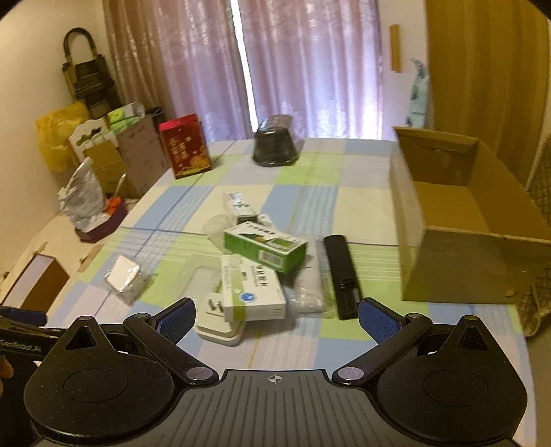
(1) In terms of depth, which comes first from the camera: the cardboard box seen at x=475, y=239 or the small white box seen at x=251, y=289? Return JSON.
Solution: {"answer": "cardboard box"}
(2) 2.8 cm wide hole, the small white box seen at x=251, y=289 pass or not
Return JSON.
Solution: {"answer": false}
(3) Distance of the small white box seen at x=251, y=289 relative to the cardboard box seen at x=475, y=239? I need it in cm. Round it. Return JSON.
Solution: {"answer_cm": 27}
